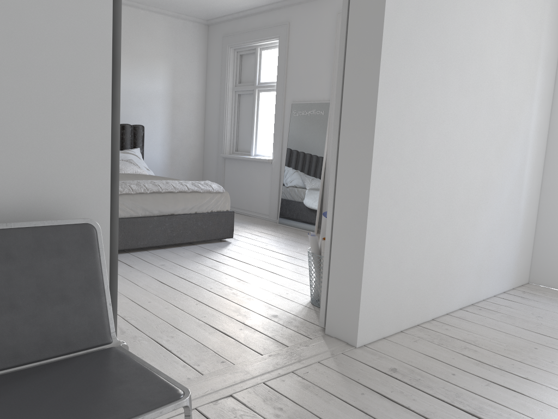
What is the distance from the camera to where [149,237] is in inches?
172

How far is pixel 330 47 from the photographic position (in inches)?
219

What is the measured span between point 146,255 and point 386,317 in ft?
7.71

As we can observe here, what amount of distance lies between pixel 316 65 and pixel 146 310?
386cm

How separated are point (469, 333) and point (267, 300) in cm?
126

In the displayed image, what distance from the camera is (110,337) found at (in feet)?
4.56

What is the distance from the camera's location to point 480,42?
2.97m

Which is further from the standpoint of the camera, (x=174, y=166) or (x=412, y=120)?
(x=174, y=166)

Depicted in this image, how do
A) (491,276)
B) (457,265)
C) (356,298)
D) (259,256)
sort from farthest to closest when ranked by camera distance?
(259,256) > (491,276) > (457,265) > (356,298)

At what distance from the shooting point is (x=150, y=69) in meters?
6.83

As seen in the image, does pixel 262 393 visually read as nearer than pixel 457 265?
Yes

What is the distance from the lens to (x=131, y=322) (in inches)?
107

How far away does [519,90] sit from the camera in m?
3.43

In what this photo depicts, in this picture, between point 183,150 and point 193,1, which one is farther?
point 183,150

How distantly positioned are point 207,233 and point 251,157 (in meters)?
2.07

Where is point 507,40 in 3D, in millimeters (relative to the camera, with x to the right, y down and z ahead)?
(1511, -1110, 3202)

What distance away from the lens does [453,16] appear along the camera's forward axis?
107 inches

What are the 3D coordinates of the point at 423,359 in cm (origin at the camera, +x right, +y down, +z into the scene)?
(73, 77, 245)

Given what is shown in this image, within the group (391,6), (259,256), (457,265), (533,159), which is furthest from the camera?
(259,256)

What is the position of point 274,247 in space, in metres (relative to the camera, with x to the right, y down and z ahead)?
(-0.04, 0.40, 4.85)

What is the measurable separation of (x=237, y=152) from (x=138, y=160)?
1.56 meters

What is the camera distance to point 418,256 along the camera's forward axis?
2.83 meters

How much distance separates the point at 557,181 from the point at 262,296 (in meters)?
2.55
